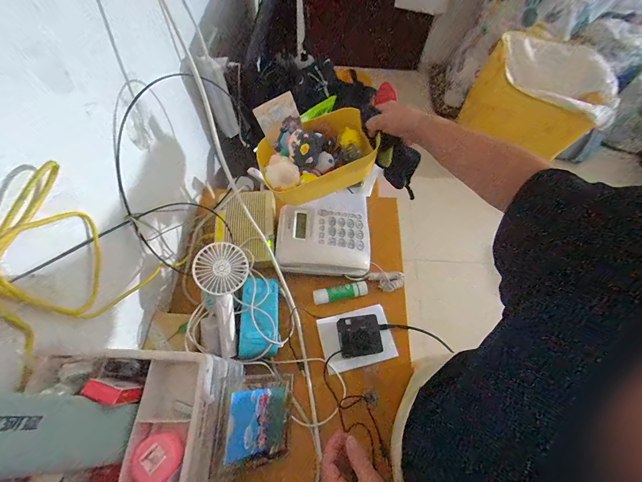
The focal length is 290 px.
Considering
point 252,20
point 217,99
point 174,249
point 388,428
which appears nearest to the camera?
point 388,428

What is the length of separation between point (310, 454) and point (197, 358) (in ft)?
1.149

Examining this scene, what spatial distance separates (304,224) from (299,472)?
18.67 inches

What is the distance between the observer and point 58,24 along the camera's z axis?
333 millimetres

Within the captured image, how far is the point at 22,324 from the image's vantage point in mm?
297

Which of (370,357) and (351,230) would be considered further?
(351,230)

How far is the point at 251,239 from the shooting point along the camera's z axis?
2.006 feet

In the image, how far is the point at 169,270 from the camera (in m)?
0.589

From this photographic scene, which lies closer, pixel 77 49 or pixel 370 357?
pixel 77 49

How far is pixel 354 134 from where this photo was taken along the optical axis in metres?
0.550

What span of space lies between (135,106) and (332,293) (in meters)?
0.479

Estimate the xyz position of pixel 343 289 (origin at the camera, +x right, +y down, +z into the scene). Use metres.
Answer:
(0.047, 0.102, 0.596)

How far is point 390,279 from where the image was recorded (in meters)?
0.616

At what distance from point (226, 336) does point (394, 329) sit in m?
0.328

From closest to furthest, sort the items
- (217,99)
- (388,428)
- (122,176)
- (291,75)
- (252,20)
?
(122,176) < (388,428) < (217,99) < (252,20) < (291,75)

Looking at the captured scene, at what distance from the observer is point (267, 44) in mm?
1063

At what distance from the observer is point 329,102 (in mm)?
951

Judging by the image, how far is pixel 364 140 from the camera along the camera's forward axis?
1.811 feet

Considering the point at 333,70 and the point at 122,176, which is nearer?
the point at 122,176

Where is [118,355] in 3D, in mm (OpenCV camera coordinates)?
(-228, 129, 322)

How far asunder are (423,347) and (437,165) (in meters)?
0.349

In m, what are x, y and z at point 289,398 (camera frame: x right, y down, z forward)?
(-0.058, 0.289, 0.523)

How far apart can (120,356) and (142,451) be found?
0.101 metres
